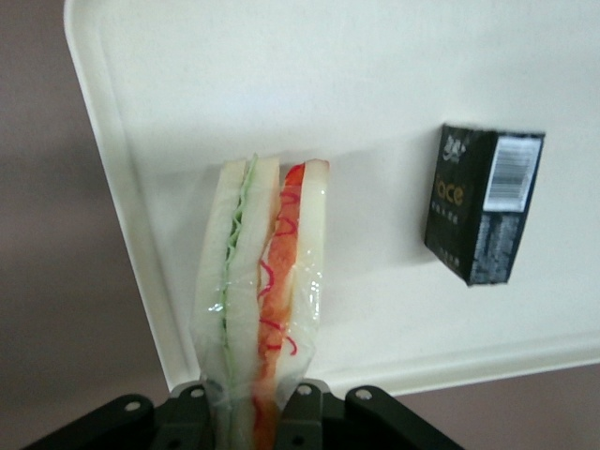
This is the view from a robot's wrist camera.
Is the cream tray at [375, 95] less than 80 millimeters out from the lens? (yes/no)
no
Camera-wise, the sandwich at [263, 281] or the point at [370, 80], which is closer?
the sandwich at [263, 281]
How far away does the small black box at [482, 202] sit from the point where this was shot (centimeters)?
17 centimeters
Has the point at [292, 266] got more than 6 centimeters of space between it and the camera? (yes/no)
yes
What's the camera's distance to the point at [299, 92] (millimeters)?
193 millimeters
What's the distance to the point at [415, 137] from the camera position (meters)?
0.21 meters
